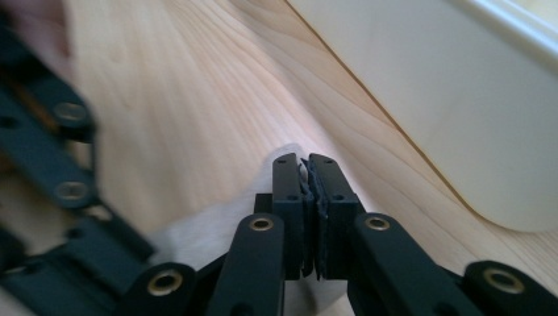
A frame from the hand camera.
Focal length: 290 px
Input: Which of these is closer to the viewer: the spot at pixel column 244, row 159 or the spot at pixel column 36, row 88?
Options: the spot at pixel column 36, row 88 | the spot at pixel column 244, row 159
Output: the spot at pixel column 36, row 88
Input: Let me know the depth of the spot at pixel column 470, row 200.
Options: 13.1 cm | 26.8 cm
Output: 13.1 cm
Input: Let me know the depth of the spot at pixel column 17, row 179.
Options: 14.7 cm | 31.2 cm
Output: 14.7 cm
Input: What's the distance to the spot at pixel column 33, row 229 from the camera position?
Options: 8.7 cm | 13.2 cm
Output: 13.2 cm
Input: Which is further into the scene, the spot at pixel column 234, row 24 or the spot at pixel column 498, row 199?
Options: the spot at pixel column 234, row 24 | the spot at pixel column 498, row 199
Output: the spot at pixel column 234, row 24
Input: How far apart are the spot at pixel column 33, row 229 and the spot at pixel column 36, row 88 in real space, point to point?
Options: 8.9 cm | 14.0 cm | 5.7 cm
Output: 8.9 cm
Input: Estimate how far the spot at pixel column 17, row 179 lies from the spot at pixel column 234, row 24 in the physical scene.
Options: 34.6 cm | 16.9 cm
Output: 16.9 cm
